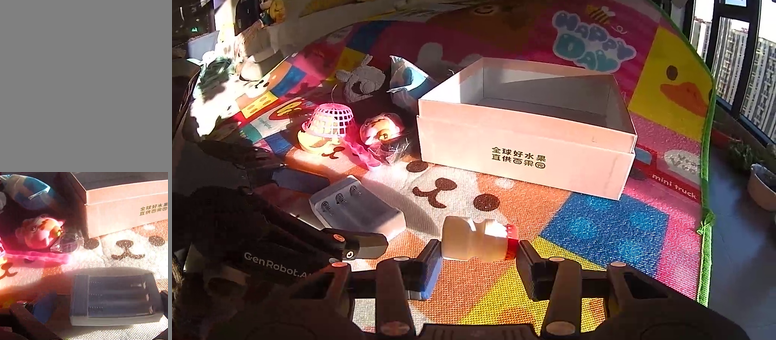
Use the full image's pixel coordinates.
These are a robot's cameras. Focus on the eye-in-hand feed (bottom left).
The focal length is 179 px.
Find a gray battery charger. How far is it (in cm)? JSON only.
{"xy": [115, 298], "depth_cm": 13.2}
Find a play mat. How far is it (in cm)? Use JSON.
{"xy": [166, 256], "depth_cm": 20.7}
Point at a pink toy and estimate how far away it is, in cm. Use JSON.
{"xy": [40, 232], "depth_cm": 19.3}
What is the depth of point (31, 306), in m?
0.10
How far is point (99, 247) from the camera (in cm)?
22.0
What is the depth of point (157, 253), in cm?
21.1
